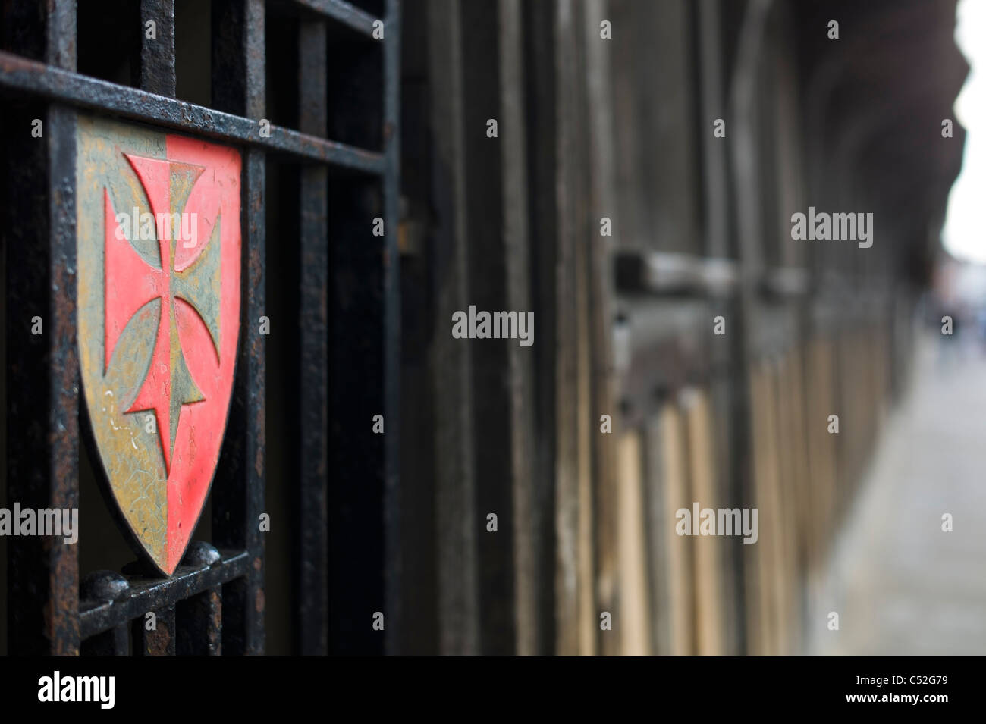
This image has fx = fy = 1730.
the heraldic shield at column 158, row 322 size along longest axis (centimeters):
20.2
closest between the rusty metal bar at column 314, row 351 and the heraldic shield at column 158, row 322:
heraldic shield
